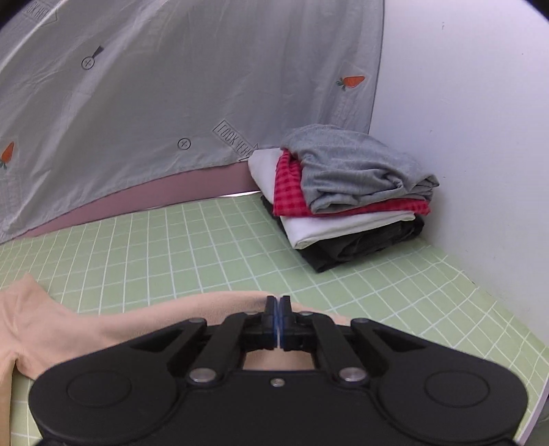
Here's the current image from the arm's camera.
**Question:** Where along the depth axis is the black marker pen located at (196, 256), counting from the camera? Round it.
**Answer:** There isn't a black marker pen in this view.

**Question:** Looking at this photo, what's the depth of the point at (400, 285)? No need to be exact.
**Answer:** The scene depth at the point at (400, 285) is 361 millimetres.

**Question:** Distance of the grey carrot-print curtain located at (171, 85) from the lens? No need to be exact.
**Answer:** The range from the camera to the grey carrot-print curtain located at (171, 85) is 412 millimetres.

**Question:** If I'm looking through this camera, how far away is the point at (382, 304)? No need to be exact.
**Answer:** The depth of the point at (382, 304) is 327 millimetres.

**Question:** white wall visible?
**Answer:** yes

